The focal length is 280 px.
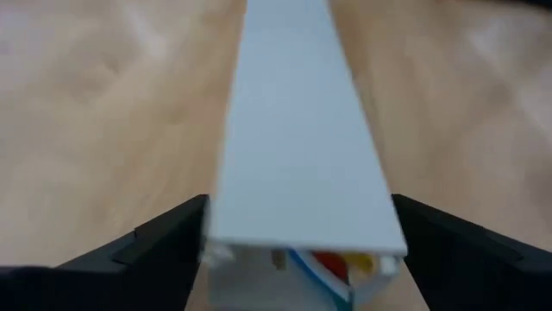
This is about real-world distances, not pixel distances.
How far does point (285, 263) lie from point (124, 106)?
0.130m

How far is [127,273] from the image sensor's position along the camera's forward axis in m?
0.057

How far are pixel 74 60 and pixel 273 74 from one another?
0.460 feet

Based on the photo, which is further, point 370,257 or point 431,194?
point 431,194

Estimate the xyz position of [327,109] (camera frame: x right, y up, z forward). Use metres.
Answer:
(0.020, 0.019, 0.111)

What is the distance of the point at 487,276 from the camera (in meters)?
0.064

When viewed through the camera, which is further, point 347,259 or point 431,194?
point 431,194

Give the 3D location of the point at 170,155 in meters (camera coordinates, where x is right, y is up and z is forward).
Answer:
(-0.053, 0.002, 0.137)

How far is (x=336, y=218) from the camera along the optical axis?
0.076 meters

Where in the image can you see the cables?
(333, 259)

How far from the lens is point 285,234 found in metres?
0.071

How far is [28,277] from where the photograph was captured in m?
0.036

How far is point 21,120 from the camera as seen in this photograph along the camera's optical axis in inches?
5.39

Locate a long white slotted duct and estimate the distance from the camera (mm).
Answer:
(297,146), 94 mm

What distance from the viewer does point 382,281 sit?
0.079 metres

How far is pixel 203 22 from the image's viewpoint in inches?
9.40

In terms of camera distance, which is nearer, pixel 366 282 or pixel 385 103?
pixel 366 282

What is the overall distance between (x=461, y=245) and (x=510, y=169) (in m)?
0.138

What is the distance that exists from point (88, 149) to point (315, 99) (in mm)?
108
